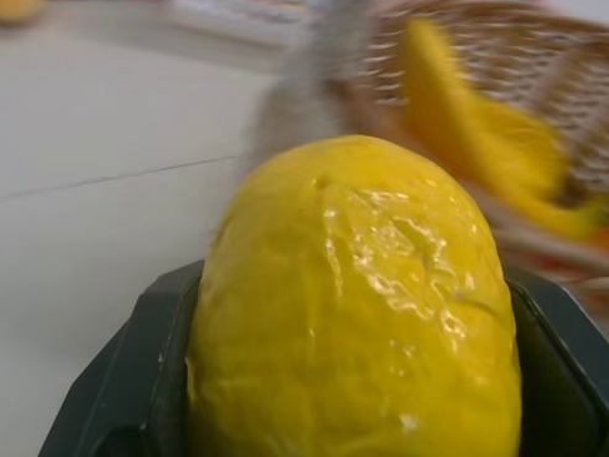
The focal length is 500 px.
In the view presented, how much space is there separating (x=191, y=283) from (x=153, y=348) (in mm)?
15

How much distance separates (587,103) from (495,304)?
27.7cm

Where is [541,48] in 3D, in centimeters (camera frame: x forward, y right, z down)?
(28.4, 13.2, -10.1)

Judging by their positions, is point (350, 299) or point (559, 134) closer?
point (350, 299)

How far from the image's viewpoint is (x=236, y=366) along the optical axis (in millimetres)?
61

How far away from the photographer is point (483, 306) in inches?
2.59

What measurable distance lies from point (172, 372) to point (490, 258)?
47mm

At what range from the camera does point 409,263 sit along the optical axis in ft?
0.21

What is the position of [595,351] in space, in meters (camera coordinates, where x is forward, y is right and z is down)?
(0.064, 0.037, 0.016)

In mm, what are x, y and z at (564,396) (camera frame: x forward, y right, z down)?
(62, 32, 21)

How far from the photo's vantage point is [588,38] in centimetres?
27.2

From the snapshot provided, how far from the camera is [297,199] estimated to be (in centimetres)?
6.7

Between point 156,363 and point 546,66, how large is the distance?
0.979ft

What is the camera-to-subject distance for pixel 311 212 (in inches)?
2.54

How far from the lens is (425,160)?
0.08 meters

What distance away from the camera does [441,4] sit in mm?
263

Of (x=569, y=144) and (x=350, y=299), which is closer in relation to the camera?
(x=350, y=299)

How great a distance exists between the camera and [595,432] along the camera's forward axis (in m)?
0.06

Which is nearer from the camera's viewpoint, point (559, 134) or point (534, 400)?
point (534, 400)
